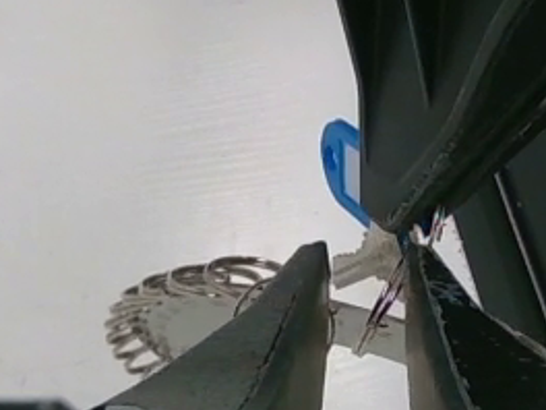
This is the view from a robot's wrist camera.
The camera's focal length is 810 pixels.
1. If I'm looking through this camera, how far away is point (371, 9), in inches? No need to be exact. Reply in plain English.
Approximately 6 in.
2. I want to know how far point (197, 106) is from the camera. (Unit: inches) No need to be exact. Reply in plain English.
Around 19 in.
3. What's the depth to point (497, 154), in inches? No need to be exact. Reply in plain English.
6 in from the camera.
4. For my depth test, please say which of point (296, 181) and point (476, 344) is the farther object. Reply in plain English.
Point (296, 181) is the farther one.
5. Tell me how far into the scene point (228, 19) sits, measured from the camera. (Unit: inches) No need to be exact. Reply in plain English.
20 in.
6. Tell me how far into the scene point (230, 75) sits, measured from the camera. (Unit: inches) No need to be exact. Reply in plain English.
Roughly 19 in from the viewpoint.
